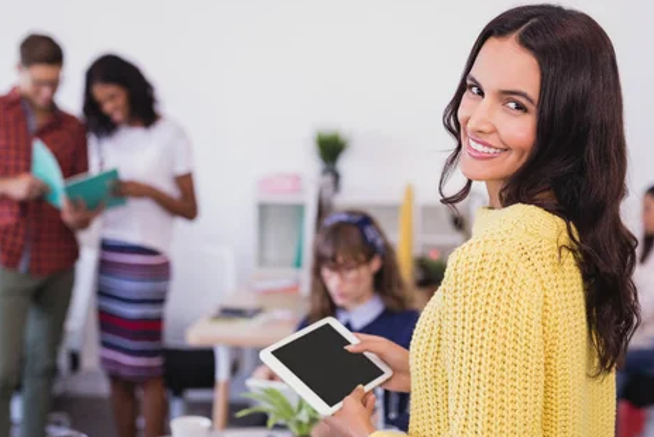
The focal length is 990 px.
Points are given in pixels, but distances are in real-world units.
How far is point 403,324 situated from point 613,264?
5.17ft

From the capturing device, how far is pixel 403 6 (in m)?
4.55

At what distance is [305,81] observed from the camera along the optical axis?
4599 mm

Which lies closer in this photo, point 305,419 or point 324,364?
point 324,364

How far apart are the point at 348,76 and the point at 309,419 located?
9.54ft

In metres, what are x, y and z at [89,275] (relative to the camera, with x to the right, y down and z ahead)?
(-0.99, 0.24, 4.12)

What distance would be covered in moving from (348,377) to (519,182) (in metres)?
0.38

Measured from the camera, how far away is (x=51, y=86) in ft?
11.0

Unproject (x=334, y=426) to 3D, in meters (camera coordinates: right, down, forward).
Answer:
(0.01, 0.28, 1.31)

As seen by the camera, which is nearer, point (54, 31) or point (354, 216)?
point (354, 216)

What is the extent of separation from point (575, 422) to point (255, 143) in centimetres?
358

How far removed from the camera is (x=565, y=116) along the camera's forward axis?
1.16 m

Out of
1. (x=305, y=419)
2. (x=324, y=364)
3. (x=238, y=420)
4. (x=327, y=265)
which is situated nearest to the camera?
(x=324, y=364)

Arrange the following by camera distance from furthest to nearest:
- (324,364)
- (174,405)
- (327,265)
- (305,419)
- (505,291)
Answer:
(174,405) > (327,265) > (305,419) > (324,364) > (505,291)

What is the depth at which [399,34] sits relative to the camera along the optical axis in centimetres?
456

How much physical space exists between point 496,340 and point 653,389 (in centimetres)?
274

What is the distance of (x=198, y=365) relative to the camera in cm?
369

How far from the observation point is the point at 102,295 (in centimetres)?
348

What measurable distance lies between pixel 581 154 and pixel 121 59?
2.43 m

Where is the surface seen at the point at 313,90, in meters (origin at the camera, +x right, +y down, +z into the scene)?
(-0.06, -0.59, 4.60)

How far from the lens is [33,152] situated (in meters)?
3.27

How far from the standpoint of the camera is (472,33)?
456 centimetres

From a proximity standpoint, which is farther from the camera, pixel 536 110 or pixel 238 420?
pixel 238 420
